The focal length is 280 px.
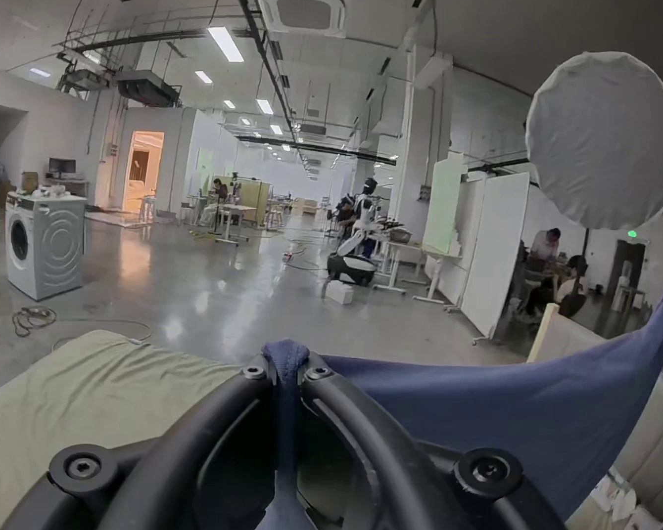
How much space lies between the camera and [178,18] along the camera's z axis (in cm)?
379.4

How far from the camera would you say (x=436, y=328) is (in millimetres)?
2996

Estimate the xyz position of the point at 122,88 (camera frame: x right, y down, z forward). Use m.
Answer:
(-4.762, -4.063, 4.371)

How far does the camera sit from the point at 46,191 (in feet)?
4.739

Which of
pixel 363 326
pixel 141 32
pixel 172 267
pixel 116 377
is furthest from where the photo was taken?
pixel 141 32

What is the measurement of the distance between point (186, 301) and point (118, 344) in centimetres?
169.3

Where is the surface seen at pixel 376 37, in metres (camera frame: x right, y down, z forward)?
(1.230, -4.966, 4.879)

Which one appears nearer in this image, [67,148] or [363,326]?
[363,326]

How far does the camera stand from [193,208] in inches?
233.61

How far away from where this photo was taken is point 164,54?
4.715m

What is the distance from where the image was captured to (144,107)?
5.264m

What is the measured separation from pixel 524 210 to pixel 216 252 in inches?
170.77

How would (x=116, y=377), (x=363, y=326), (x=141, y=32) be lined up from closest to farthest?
(x=116, y=377)
(x=363, y=326)
(x=141, y=32)

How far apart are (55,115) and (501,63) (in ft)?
33.575

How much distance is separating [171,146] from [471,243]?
6.635 m

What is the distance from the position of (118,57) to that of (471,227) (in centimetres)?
846.9

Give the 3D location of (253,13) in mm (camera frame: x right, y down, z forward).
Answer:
(-959, -3529, 2761)

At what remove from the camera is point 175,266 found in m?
3.328

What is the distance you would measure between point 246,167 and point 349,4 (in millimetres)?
5129

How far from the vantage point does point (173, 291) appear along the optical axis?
253.9cm

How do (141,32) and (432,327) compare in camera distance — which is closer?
(432,327)

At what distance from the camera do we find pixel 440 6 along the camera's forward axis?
10.826ft

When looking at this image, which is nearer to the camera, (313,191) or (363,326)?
(363,326)
